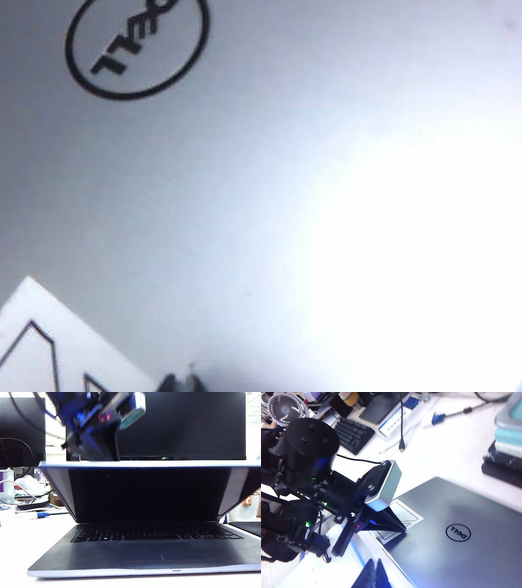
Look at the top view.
| the spot at pixel [158, 230] depth | 5 in |
| closer to viewer the Dell logo at pixel [137, 34] vs the white sticker at pixel [9, 391] | The white sticker |
| camera depth of the spot at pixel [48, 261] | 5 in |
| nearer item, the spot at pixel [28, 57] vs the spot at pixel [487, 119] | The spot at pixel [487, 119] |
| the spot at pixel [486, 353] camera range | 4 in |
| camera-to-spot at pixel [246, 233] distance | 5 in |
